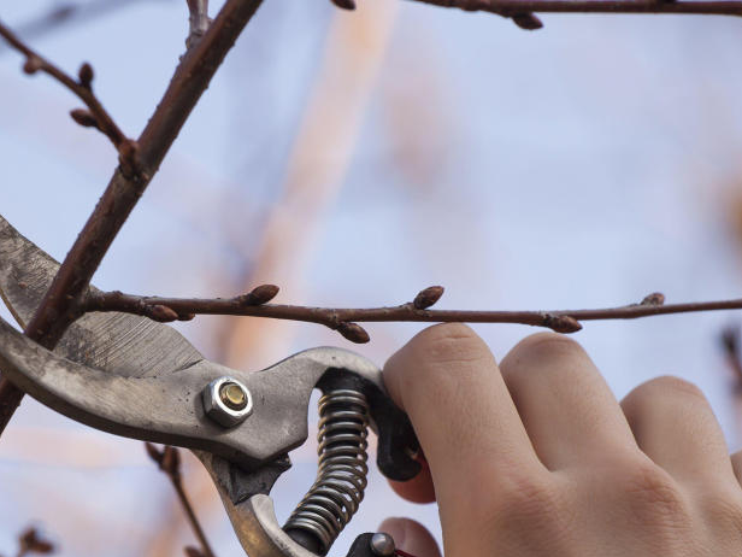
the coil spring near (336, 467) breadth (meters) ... 0.011
